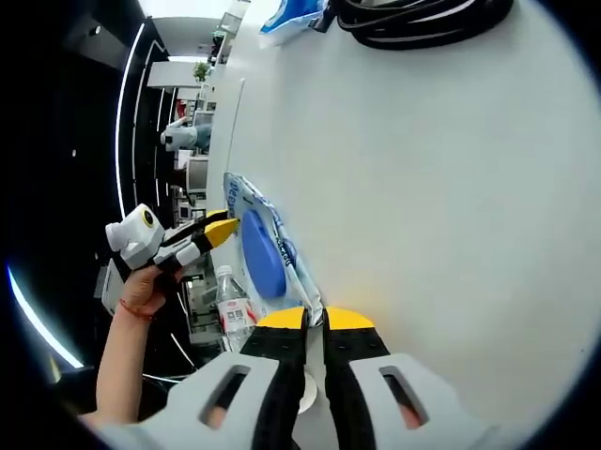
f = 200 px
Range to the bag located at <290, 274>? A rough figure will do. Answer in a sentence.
The range from the camera to the bag located at <290, 274> is 0.14 metres.
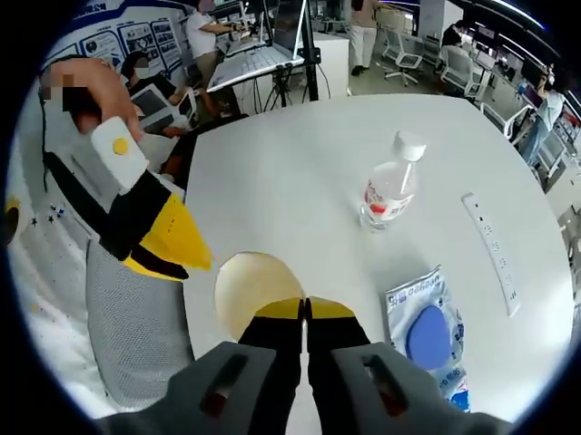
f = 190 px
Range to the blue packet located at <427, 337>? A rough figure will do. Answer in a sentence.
The range from the camera to the blue packet located at <427, 337> is 0.18 metres.
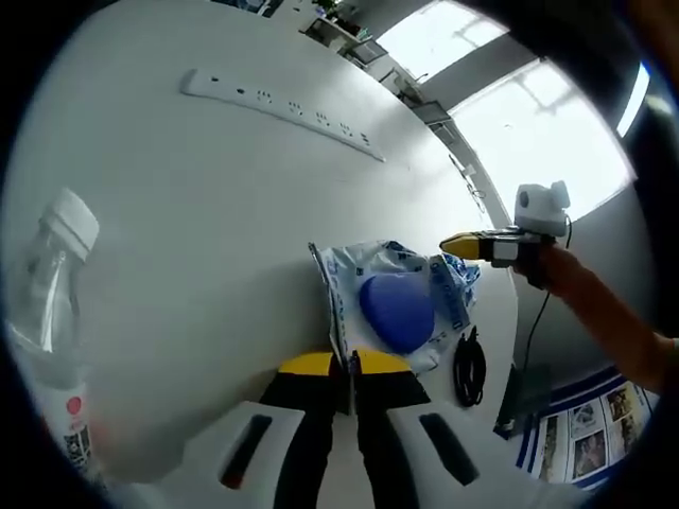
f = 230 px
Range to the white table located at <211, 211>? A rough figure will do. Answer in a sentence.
The range from the camera to the white table located at <211, 211> is 0.12 metres.
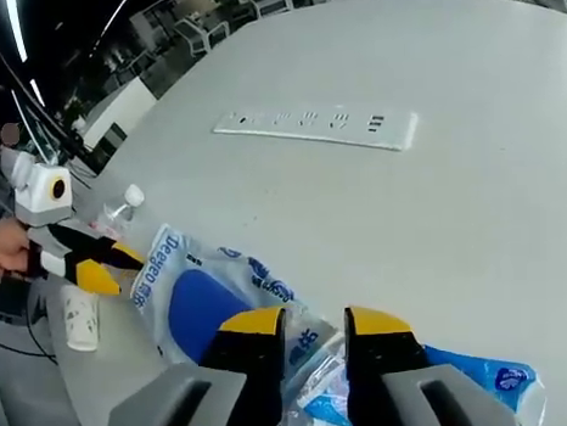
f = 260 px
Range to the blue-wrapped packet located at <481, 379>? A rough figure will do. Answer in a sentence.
The range from the camera to the blue-wrapped packet located at <481, 379> is 0.09 metres.
